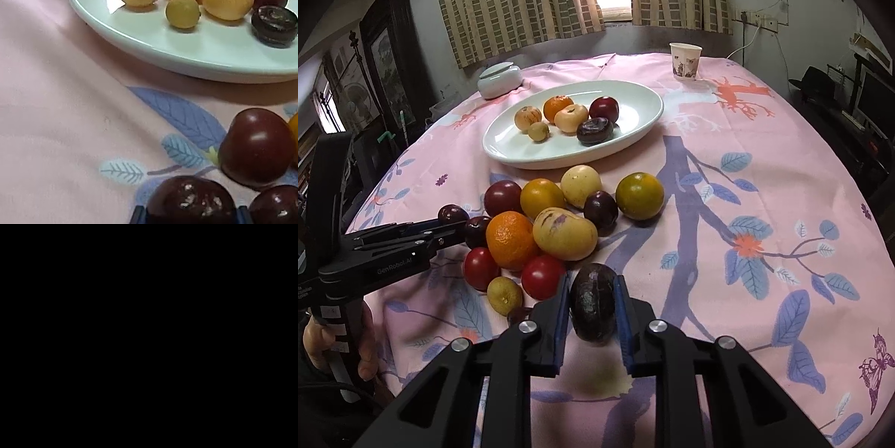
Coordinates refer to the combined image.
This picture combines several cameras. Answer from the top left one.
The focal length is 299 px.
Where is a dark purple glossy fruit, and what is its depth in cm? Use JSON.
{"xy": [190, 218], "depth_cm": 10.2}
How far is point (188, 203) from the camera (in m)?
0.104
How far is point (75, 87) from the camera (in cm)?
17.8
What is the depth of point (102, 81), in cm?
18.2
